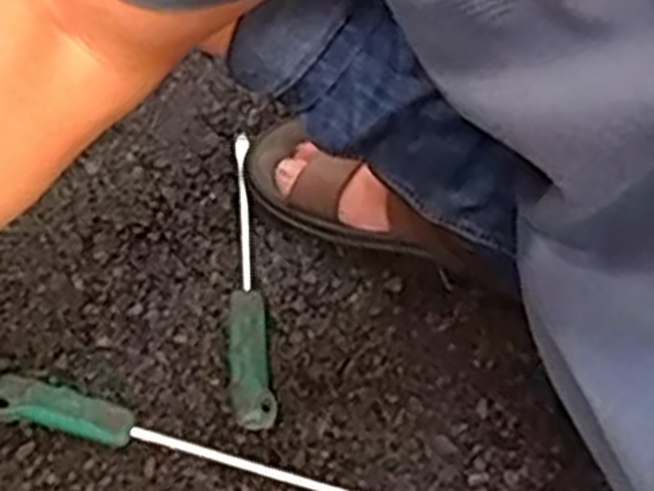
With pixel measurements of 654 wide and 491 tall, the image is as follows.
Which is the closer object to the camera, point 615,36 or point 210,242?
point 615,36

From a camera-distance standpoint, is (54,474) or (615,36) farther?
(54,474)

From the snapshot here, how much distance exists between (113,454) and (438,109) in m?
0.346

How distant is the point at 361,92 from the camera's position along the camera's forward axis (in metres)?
0.435

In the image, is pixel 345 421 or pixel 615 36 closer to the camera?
pixel 615 36

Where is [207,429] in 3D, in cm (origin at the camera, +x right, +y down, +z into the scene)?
(-7.9, 12.0, 65.7)

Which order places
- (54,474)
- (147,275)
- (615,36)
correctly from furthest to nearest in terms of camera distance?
(147,275), (54,474), (615,36)

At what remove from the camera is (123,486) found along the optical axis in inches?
25.15

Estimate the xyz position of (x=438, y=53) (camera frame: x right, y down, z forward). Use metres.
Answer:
(0.033, -0.057, 0.293)

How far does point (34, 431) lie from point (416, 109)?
0.363 meters

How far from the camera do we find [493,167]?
0.453 meters

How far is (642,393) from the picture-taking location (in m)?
0.296

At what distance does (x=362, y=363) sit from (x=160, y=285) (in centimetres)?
15.2

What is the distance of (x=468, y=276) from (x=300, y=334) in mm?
132

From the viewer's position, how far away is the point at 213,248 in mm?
717

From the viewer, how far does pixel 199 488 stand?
0.643m

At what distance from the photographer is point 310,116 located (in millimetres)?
456

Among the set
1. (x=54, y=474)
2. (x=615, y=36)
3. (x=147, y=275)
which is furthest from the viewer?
(x=147, y=275)

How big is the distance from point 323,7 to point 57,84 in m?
0.117

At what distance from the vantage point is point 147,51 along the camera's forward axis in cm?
38.8

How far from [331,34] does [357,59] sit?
0.66 inches

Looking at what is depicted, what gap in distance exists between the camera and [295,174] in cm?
71.2

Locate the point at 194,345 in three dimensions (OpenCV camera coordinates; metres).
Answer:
(-0.092, 0.068, 0.684)
